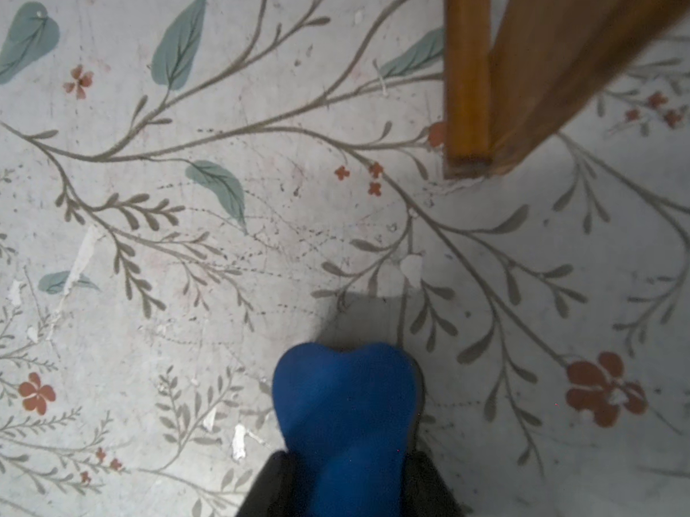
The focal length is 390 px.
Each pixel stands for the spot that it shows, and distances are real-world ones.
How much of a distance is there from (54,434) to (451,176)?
6.18 inches

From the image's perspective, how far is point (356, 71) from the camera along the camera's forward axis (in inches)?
4.49

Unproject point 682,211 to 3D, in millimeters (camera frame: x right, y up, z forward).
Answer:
(88, 12, 98)

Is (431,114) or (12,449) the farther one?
(12,449)

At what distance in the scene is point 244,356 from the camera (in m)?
0.124

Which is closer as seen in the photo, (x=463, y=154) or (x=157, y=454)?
(x=463, y=154)

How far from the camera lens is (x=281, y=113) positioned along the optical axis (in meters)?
0.119

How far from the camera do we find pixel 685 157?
0.098 metres

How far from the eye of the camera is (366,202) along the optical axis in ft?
0.376

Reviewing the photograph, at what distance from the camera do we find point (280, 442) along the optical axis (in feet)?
0.400

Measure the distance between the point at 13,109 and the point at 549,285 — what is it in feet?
0.612

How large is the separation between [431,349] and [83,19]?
15.4cm

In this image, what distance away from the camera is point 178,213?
127 mm

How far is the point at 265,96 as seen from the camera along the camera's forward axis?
12.0 cm

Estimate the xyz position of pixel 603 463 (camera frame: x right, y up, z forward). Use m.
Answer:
(0.070, -0.052, 0.104)

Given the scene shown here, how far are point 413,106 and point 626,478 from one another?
0.366 feet

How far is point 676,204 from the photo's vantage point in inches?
3.88

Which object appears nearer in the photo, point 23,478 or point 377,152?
point 377,152

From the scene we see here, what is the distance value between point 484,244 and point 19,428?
17.0 centimetres

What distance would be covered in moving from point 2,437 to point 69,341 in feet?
0.147

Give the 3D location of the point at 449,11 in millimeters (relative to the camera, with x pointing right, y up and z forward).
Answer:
(27, 60, 99)
